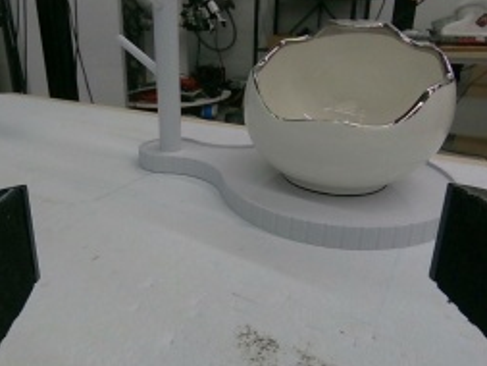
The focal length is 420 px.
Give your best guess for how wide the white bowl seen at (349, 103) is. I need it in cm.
approximately 12.2 centimeters

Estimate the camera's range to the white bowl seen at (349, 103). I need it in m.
approximately 0.317 meters

